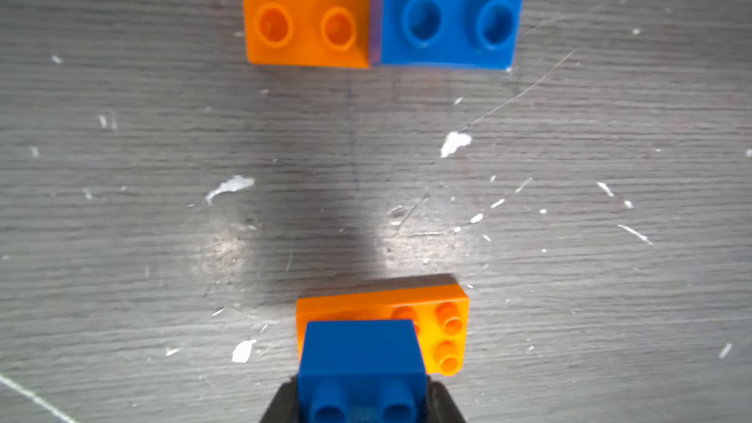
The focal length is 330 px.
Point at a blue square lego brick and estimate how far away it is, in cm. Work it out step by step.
Location: (361, 376)
Endpoints: (299, 400), (424, 397)
Span in the image = sqrt((424 - 299)^2 + (400 - 397)^2) = 125 px
Actual span: about 3.0 cm
Distance = focal length * actual span / span in the image = 330 * 3.0 / 125 = 7.9 cm
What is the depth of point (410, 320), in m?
0.094
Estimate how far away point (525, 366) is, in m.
0.151
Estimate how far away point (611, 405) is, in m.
0.169
